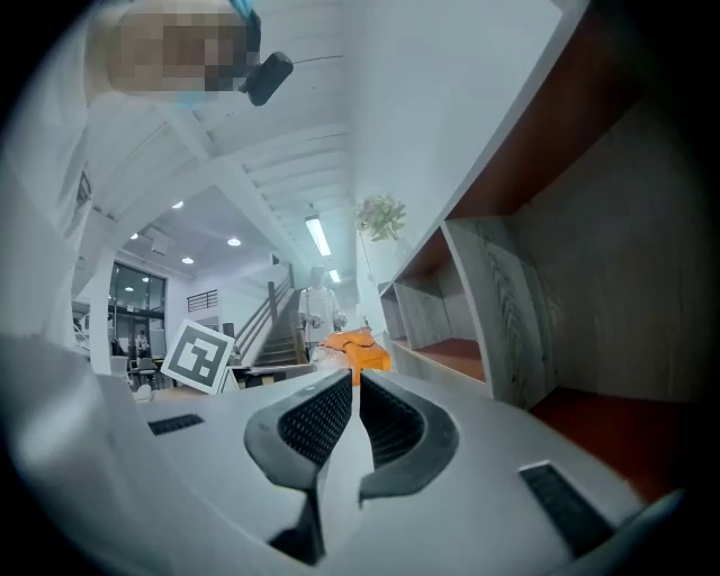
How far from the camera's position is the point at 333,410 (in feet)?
0.265

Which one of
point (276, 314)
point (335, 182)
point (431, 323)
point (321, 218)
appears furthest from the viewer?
point (276, 314)

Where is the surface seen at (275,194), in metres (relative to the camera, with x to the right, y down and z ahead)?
(-1.114, -1.246, 1.947)

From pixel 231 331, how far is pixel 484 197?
426.3 cm

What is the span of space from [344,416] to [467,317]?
0.405 metres

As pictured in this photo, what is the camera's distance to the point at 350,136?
4.202 feet

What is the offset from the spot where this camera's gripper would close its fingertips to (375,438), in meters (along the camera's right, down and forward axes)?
(0.016, 0.032, -0.028)

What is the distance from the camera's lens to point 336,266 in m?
4.125

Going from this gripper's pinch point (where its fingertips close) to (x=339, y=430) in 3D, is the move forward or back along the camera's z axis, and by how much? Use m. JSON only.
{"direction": "back", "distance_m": 0.025}

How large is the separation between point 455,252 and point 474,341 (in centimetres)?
28.6

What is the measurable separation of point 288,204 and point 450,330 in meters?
2.541

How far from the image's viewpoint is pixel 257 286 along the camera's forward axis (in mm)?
3885

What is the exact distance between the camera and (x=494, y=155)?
0.097 metres

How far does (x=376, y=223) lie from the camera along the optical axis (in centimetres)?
54.0

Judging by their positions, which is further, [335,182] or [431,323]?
[335,182]

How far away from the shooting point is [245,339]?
3329mm

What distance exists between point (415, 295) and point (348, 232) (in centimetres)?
305.7

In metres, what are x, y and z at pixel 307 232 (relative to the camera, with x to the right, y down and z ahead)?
(-0.961, -1.041, 3.001)

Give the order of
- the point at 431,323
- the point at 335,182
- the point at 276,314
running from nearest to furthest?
the point at 431,323 → the point at 335,182 → the point at 276,314

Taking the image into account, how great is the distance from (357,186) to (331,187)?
72.3cm

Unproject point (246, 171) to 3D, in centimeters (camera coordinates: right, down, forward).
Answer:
(-126.1, -131.1, 148.2)

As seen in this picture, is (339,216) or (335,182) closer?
(335,182)

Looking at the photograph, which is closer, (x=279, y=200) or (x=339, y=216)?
(x=279, y=200)

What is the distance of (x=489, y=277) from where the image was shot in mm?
178

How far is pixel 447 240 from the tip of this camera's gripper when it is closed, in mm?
186

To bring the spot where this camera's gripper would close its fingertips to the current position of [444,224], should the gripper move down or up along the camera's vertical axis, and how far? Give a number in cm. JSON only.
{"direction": "up", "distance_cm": 13.3}

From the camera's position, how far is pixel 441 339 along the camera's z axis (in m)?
0.466
